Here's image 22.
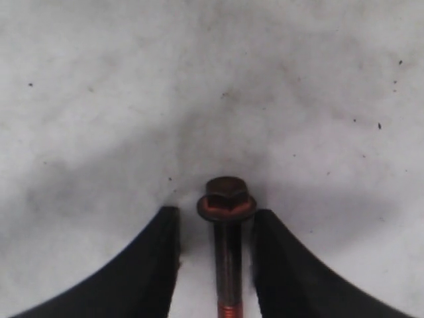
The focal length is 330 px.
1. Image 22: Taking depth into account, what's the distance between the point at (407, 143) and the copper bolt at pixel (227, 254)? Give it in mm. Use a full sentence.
The copper bolt at pixel (227, 254) lies at a distance from the point at (407, 143) of about 77 millimetres.
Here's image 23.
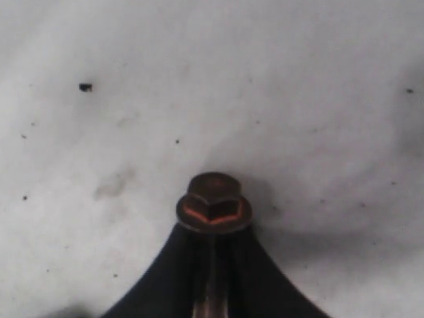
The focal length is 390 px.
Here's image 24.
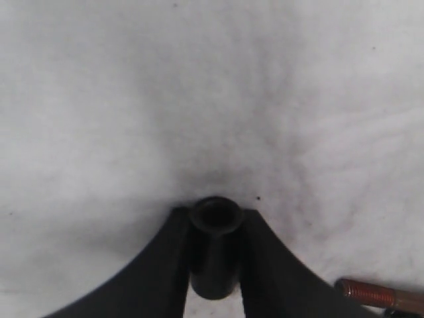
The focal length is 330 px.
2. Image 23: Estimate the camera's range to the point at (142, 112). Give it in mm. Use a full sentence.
The distance from the camera to the point at (142, 112) is 112 millimetres.
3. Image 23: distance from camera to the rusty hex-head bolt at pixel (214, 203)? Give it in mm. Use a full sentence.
The distance from the camera to the rusty hex-head bolt at pixel (214, 203) comes out to 103 millimetres.
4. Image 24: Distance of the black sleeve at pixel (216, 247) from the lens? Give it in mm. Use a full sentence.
The distance between the lens and the black sleeve at pixel (216, 247) is 101 millimetres.
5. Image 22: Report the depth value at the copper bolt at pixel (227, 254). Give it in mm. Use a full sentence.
Relative to the camera, the copper bolt at pixel (227, 254) sits at a depth of 110 millimetres.
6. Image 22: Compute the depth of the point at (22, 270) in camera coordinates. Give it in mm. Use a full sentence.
The point at (22, 270) lies at roughly 115 millimetres from the camera.
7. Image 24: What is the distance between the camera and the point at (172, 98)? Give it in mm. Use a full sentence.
The camera is separated from the point at (172, 98) by 95 millimetres.
